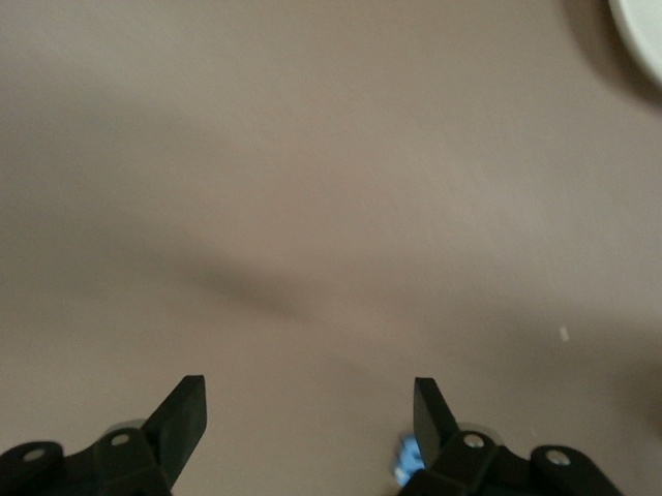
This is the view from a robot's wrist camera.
the point at (186, 173) distance from viewpoint: 226 millimeters.
sensor-to-point at (572, 312) distance: 265 millimeters.
the point at (97, 84) depth (from camera): 213 millimeters.
depth reading for the point at (200, 257): 237 millimeters.
depth to the point at (460, 26): 221 millimeters.
measured depth of the point at (446, 174): 238 millimeters.
